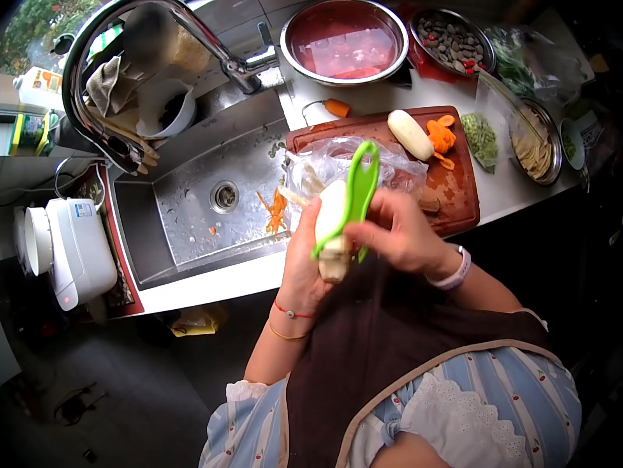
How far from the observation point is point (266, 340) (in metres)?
0.309

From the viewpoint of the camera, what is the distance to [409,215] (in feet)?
0.699

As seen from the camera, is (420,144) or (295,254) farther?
(420,144)

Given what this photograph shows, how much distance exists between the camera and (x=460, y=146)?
16.92 inches

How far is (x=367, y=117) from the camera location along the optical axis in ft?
1.497

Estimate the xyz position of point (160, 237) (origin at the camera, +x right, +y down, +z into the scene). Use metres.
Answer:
(-0.572, 0.013, 0.784)

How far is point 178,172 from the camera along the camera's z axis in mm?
740

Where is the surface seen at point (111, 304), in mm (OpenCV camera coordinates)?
(-745, 265, 634)

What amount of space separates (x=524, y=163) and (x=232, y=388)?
2.473 feet

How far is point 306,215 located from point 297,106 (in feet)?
1.076

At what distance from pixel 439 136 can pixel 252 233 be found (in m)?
0.607

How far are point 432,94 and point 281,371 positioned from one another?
629 mm

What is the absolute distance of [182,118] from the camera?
42.6 centimetres

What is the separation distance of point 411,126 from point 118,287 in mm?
972

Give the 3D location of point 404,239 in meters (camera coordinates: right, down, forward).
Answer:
(0.087, 0.005, 0.214)

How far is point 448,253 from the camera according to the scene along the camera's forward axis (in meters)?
0.225

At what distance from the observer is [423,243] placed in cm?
21.3

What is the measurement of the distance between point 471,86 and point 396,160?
374mm

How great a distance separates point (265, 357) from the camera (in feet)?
1.005
